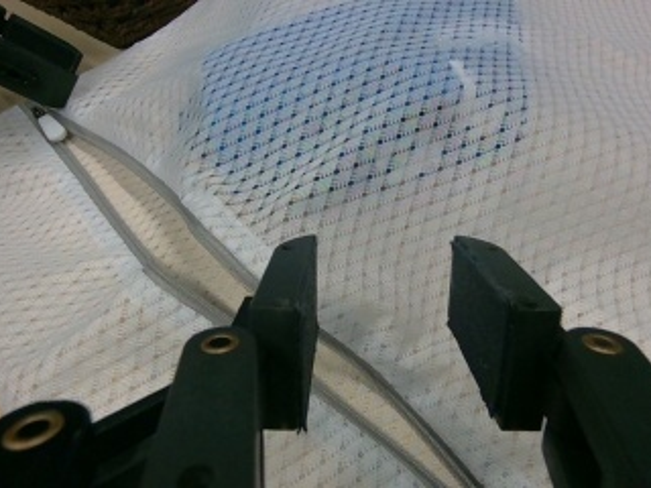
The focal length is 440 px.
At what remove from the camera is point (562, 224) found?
17.6 cm

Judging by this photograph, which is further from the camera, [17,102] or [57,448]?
[17,102]

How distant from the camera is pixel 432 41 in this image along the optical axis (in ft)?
0.651

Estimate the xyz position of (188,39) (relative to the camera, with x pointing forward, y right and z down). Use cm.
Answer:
(30.8, -9.4, -14.1)

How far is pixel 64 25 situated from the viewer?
35.5 cm

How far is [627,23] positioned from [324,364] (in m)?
0.283

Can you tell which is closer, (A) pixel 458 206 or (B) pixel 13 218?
(A) pixel 458 206

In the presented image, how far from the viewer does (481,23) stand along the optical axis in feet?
0.719

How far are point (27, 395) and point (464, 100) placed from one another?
0.207 m

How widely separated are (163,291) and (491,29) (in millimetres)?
202

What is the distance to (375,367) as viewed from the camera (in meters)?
0.159

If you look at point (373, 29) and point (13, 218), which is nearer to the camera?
point (373, 29)

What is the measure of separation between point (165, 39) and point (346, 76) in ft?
0.633

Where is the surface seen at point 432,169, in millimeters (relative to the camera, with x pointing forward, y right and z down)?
(179, 44, -30)

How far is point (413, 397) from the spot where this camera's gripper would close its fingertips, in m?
0.063

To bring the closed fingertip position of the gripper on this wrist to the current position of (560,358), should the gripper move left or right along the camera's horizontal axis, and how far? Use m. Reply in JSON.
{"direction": "right", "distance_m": 0.023}

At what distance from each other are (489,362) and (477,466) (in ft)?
0.248

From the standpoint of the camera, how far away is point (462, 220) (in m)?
0.178

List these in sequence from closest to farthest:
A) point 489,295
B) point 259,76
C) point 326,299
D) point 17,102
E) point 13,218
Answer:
1. point 489,295
2. point 326,299
3. point 259,76
4. point 13,218
5. point 17,102

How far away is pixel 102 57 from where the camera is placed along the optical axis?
0.320 meters

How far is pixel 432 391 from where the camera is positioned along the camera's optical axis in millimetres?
152

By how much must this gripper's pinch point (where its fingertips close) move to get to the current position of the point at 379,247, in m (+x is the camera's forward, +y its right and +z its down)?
(0.066, 0.007, -0.005)

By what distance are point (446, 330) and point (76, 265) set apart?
0.165 m

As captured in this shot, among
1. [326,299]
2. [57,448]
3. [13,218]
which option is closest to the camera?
[57,448]

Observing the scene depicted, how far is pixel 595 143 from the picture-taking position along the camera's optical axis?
0.180 meters

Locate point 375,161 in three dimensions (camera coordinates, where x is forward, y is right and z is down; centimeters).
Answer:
(17.8, 2.0, -3.3)

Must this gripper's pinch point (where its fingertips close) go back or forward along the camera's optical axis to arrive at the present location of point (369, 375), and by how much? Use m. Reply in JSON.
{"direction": "forward", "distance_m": 0.046}
